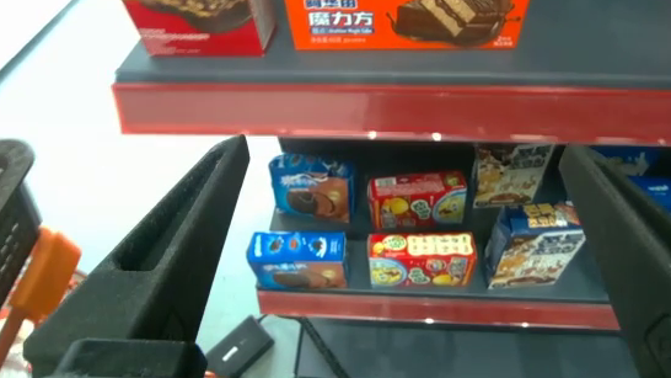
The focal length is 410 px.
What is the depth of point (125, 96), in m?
0.307
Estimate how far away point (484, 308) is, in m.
0.594
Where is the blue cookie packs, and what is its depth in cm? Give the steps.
Location: (296, 256)
Opposite edges: (247, 260), (344, 260)
Apparent span = 344 - 247 = 97 px
Physical span ≈ 13.2 cm
Distance from the camera = focal length · physical span / apparent span = 410 · 13.2 / 97 = 55.8 cm
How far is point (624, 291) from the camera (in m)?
0.096
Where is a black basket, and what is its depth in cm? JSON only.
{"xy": [1, 233], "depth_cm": 31.3}
